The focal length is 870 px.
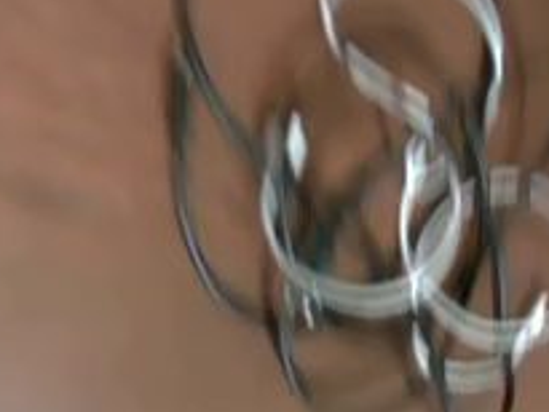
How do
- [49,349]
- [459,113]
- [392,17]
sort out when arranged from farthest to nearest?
[459,113] → [392,17] → [49,349]

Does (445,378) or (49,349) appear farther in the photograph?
(445,378)

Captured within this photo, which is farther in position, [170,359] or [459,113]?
[459,113]

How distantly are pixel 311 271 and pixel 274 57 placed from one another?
0.290 ft

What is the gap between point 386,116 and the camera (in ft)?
1.220

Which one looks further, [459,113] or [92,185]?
[459,113]

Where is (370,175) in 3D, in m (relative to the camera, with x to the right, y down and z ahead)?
(0.041, -0.013, 0.371)

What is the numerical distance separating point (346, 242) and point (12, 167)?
0.146 m

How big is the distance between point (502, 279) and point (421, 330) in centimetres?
5.6

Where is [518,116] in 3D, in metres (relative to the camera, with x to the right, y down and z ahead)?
(0.116, -0.042, 0.418)

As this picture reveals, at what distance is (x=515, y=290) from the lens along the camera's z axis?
1.426ft

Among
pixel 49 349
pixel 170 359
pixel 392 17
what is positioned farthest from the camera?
pixel 392 17

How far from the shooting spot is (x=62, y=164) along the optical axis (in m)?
0.294

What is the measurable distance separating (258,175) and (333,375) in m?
0.098

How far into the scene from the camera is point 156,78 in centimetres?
30.9

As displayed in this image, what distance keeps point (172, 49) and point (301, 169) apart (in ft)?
0.240

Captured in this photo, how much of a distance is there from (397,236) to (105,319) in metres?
0.140

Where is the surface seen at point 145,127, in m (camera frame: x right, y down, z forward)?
(-0.045, -0.027, 0.310)

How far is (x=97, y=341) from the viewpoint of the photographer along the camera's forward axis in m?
0.309

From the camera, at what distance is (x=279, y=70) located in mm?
338

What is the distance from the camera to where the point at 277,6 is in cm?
33.4

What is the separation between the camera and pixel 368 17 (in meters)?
0.359

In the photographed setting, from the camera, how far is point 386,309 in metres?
0.387
